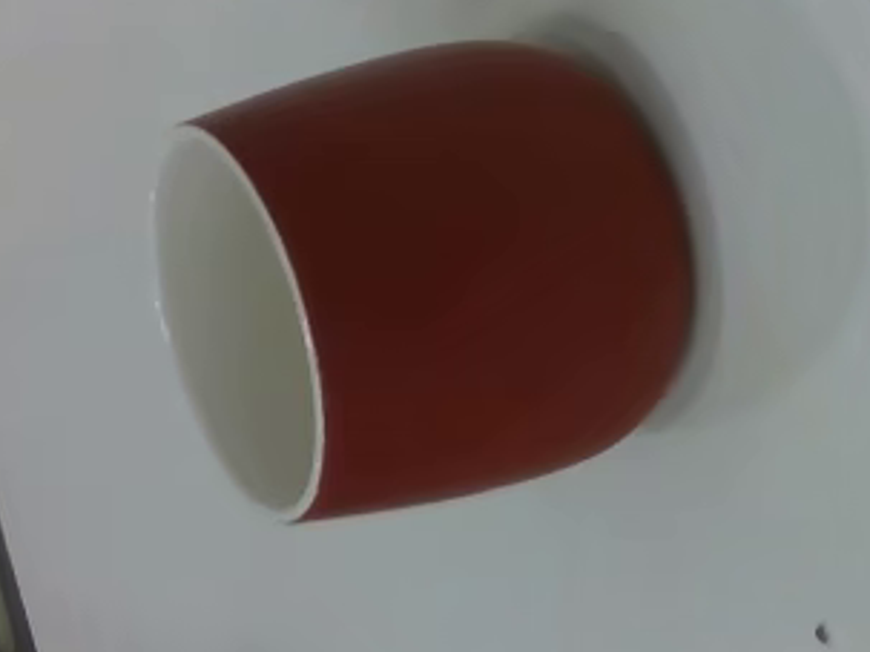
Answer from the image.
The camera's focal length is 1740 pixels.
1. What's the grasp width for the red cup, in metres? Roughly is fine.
Best guess: 0.11 metres.
